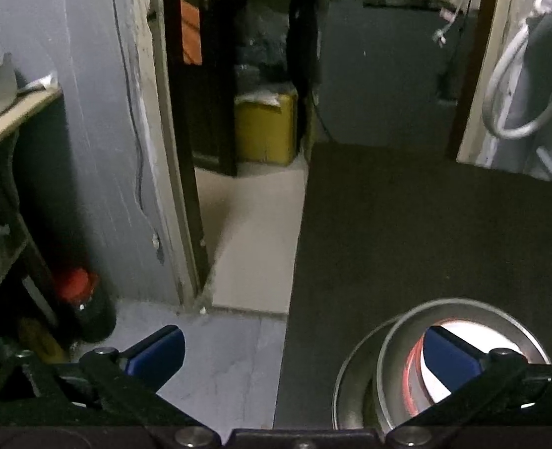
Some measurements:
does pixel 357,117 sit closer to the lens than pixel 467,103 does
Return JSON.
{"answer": false}

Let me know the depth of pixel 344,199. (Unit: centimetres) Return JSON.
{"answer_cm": 40.5}

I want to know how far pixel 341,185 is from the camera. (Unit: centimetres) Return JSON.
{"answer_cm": 42.7}

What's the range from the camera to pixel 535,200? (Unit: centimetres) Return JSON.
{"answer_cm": 42.2}

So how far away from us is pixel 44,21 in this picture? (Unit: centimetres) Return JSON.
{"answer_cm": 61.8}

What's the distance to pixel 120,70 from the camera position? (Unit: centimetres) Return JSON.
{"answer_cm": 69.7}

